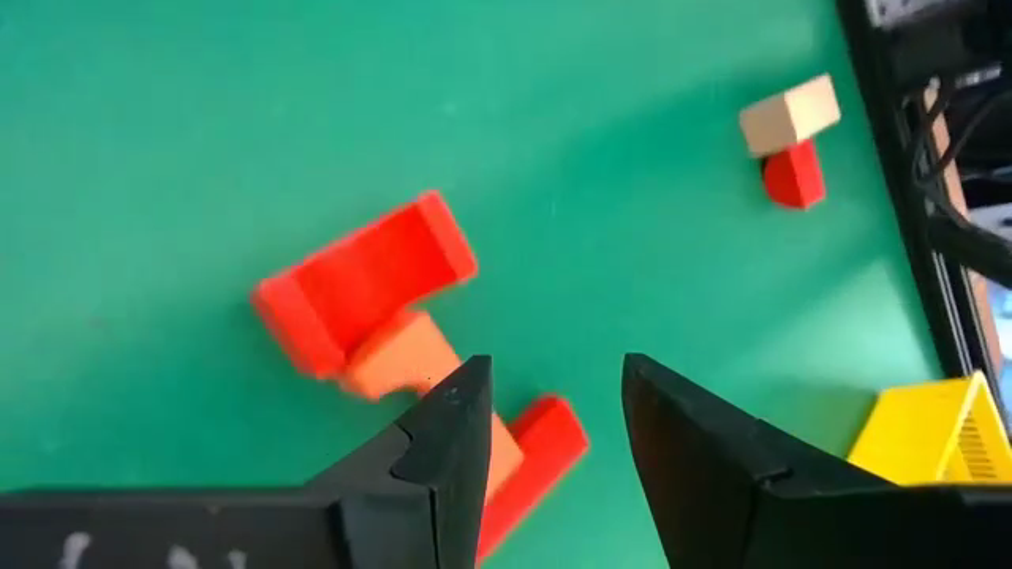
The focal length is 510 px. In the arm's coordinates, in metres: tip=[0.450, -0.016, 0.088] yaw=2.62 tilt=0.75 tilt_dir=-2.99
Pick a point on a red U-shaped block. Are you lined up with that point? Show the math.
Red U-shaped block: at (362, 272)
Where the gripper would land if lowered vertically: (431, 366)
Error right in the picture ≈ -0.018 m
Error up in the picture ≈ 0.029 m
Picture right, in the arm's axes = (cos(yaw), sin(yaw)) = (cos(2.62), sin(2.62)) = (-0.867, 0.498)
Picture up, in the arm's axes = (-sin(yaw), cos(yaw)) = (-0.498, -0.867)
Move = error right * picture right + error up * picture up = -0.018 * (-0.867, 0.498) + 0.029 * (-0.498, -0.867) = (0.001, -0.034) m
Target = tip + move = (0.450, -0.016) + (0.001, -0.034) = (0.451, -0.050) m
Distance to move = sqrt(0.001^2 + (-0.034)^2) = 0.034 m
Lined up (within 0.02 m)? 0.034 >= 0.02, so no
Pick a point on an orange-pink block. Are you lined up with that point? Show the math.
Orange-pink block: at (396, 354)
Where the gripper would land if lowered vertically: (431, 366)
Error right in the picture ≈ -0.011 m
Error up in the picture ≈ 0.004 m
Picture right, in the arm's axes = (cos(yaw), sin(yaw)) = (cos(2.62), sin(2.62)) = (-0.867, 0.498)
Picture up, in the arm's axes = (-sin(yaw), cos(yaw)) = (-0.498, -0.867)
Move = error right * picture right + error up * picture up = -0.011 * (-0.867, 0.498) + 0.004 * (-0.498, -0.867) = (0.008, -0.009) m
Target = tip + move = (0.450, -0.016) + (0.008, -0.009) = (0.458, -0.025) m
Distance to move = sqrt(0.008^2 + (-0.009)^2) = 0.012 m
Lined up (within 0.02 m)? 0.012 < 0.02, so yes
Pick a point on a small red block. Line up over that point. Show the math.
Small red block: at (546, 451)
Where the gripper would land if lowered vertically: (431, 366)
Error right in the picture ≈ 0.055 m
Error up in the picture ≈ -0.034 m
Picture right, in the arm's axes = (cos(yaw), sin(yaw)) = (cos(2.62), sin(2.62)) = (-0.867, 0.498)
Picture up, in the arm's axes = (-sin(yaw), cos(yaw)) = (-0.498, -0.867)
Move = error right * picture right + error up * picture up = 0.055 * (-0.867, 0.498) + (-0.034) * (-0.498, -0.867) = (-0.031, 0.057) m
Target = tip + move = (0.450, -0.016) + (-0.031, 0.057) = (0.419, 0.041) m
Distance to move = sqrt((-0.031)^2 + 0.057^2) = 0.065 m
Lined up to begin with (within 0.02 m)? 0.065 >= 0.02, so no
